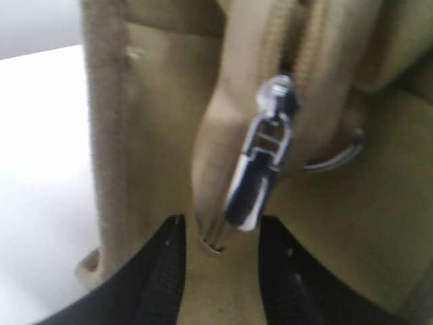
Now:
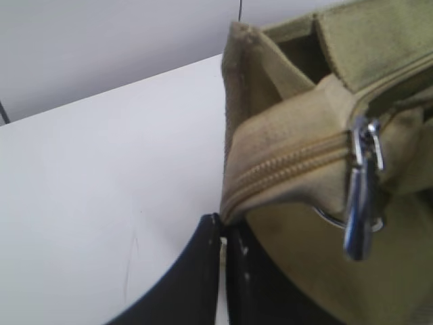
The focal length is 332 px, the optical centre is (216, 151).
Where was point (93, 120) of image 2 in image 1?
out of view
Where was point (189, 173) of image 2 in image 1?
[43, 174]
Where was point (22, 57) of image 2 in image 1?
out of view
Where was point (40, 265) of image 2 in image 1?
out of view
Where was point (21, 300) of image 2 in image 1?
out of view
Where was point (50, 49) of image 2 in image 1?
out of view
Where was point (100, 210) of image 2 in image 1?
out of view
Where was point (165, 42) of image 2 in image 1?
[1, 21]
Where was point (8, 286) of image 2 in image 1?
out of view
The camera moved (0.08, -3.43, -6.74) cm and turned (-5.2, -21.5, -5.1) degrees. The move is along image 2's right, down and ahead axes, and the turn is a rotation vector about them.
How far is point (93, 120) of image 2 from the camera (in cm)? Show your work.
Match in image 1: out of view, so can't triangulate
Depth by eye ≈ 37.0 cm
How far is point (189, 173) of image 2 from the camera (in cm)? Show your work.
Match in image 1: (43, 174)
Lens distortion: small
Corrected for the turn = (43, 174) rotated by (5.2, 21.5, 5.1) degrees = (181, 134)
Disparity in y = 134 - 173 = -39 px
Pixels from centre = 134 - 151 = -17 px
Depth = (focal length · move down - pixels from centre · move ahead) / disparity = (332 · (-3.43) - (-17) · (-6.74)) / (-39) = (-1138.76 - 114.58) / (-39) = -1253.34 / (-39) = 32.1 cm
